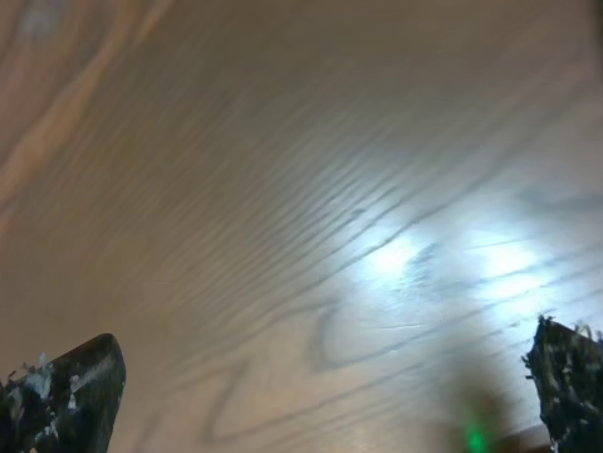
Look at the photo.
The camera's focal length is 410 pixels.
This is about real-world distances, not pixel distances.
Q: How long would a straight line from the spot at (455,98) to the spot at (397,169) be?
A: 4.3cm.
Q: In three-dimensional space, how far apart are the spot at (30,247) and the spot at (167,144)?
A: 13.6cm.
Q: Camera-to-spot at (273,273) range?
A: 25.5cm.
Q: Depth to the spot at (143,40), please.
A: 20.2cm.
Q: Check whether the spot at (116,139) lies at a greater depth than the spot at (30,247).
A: No.
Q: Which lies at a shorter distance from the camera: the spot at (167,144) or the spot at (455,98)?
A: The spot at (455,98).
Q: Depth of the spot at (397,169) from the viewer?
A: 21.0cm.
